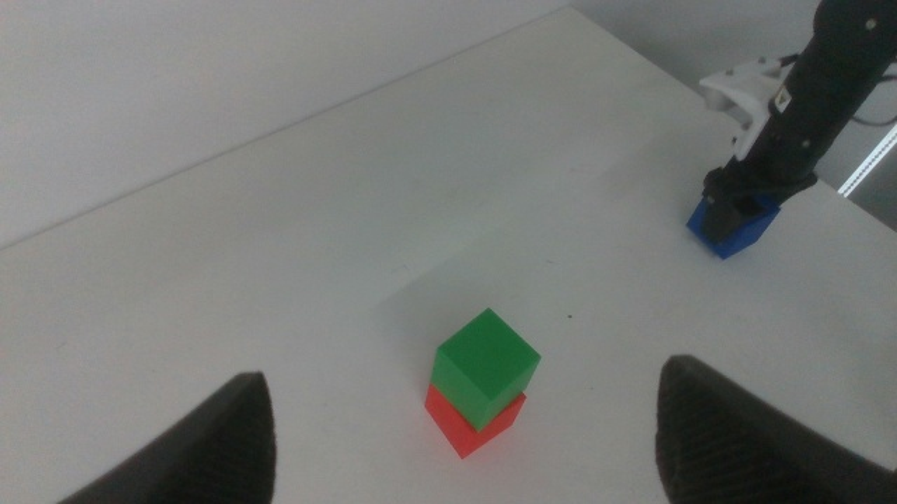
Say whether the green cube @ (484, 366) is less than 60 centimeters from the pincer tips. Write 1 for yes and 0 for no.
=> 1
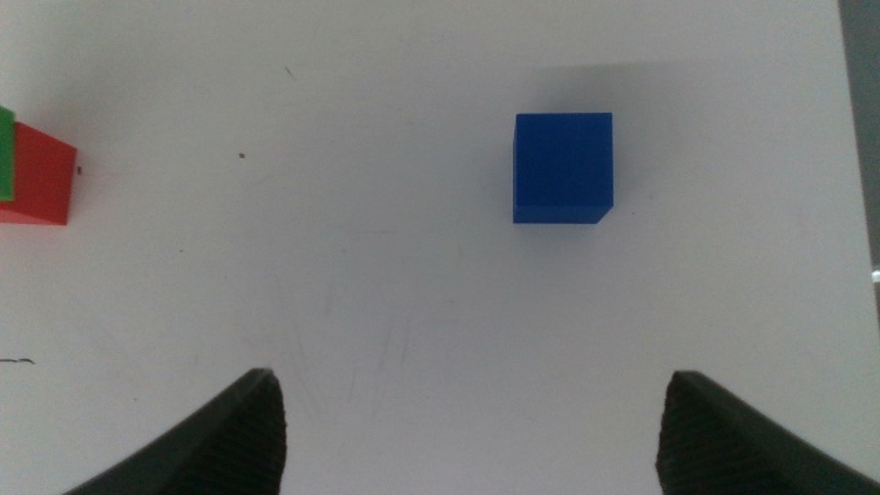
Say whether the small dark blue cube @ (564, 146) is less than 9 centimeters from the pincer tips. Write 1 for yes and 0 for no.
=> 0
